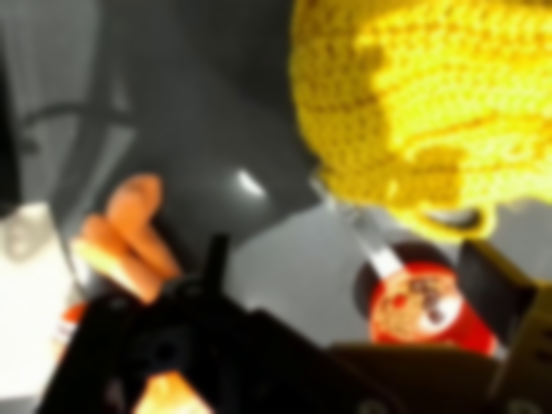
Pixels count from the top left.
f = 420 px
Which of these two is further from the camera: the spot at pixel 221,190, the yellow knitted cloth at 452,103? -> The spot at pixel 221,190
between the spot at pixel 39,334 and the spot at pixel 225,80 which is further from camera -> The spot at pixel 39,334
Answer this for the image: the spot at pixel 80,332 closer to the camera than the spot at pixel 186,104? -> Yes
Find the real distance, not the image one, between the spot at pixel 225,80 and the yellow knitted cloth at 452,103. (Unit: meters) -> 0.114 m
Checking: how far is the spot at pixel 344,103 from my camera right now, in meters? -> 0.183 m
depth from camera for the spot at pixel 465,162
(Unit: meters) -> 0.201 m
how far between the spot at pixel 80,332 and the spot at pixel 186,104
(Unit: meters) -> 0.159 m
